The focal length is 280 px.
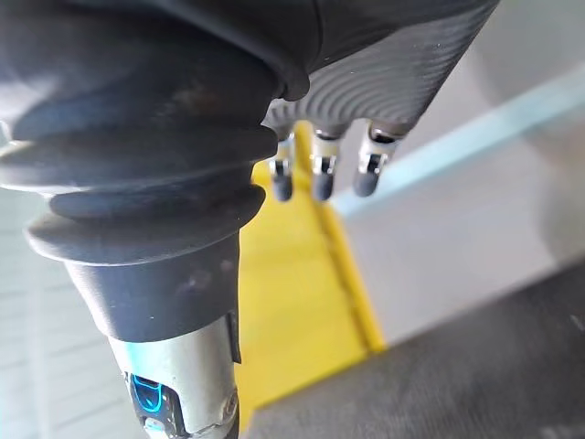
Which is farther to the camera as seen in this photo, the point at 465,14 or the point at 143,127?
the point at 465,14

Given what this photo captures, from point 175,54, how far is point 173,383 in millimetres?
84

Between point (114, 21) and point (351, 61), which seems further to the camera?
point (351, 61)

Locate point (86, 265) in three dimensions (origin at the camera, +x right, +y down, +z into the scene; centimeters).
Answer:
(-4.5, 0.8, 6.3)

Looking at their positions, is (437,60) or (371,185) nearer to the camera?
(437,60)

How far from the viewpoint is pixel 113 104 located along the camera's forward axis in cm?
4.4

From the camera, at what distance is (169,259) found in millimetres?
64

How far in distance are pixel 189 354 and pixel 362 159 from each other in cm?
15.2

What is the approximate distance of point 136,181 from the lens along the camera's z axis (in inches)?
1.94

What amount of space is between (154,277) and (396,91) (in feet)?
0.342

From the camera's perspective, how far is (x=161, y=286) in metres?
0.069

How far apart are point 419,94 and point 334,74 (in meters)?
0.036

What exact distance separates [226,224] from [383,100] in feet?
0.292

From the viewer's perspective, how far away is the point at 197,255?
69mm

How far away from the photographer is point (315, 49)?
7.0 centimetres

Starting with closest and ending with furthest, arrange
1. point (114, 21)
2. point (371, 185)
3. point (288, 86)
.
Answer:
point (114, 21) < point (288, 86) < point (371, 185)

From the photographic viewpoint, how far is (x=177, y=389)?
0.083 meters

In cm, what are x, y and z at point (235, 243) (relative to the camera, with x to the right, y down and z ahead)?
(-1.4, 0.4, 7.8)

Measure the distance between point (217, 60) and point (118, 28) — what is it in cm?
1.6

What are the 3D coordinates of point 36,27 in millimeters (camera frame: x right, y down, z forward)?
(-35, -28, 37)

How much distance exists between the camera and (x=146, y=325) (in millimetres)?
74

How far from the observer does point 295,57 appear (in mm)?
63

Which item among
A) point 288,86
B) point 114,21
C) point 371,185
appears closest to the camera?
point 114,21
